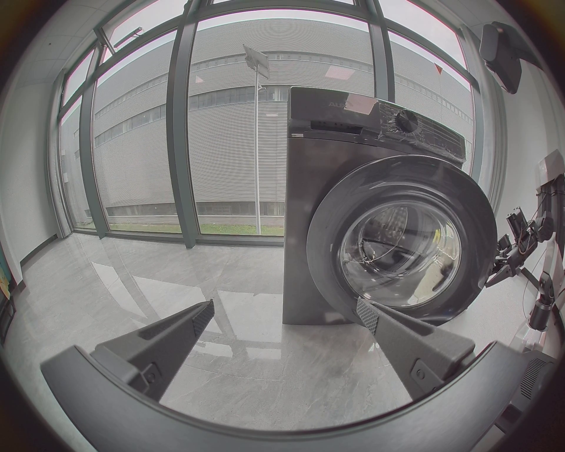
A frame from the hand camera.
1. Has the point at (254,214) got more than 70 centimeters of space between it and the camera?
yes
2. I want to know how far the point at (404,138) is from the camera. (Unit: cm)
Estimated at 27.9 centimeters.
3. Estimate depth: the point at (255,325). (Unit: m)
Estimated at 0.609 meters.
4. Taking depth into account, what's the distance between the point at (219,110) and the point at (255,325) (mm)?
Straight line: 1325 millimeters.
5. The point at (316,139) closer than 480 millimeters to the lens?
yes
